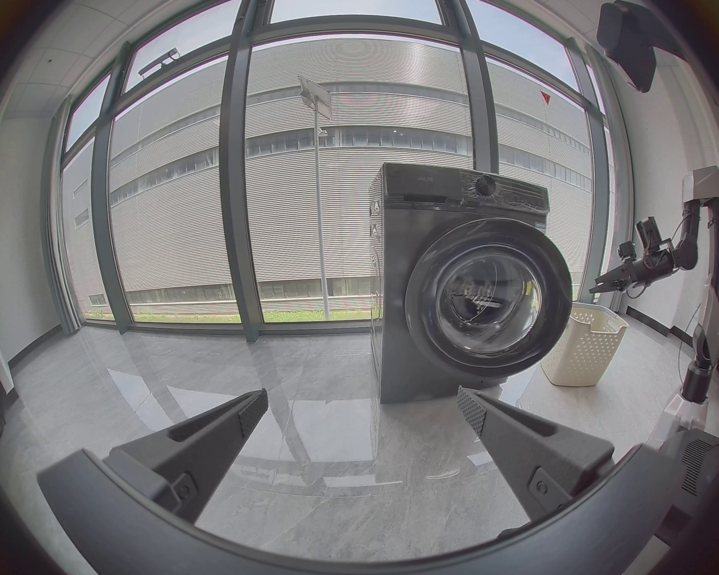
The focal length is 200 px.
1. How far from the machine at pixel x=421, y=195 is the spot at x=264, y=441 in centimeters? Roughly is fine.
92
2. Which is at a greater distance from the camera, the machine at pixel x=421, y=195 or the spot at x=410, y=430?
spot at x=410, y=430
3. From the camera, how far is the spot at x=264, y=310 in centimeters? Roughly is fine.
127
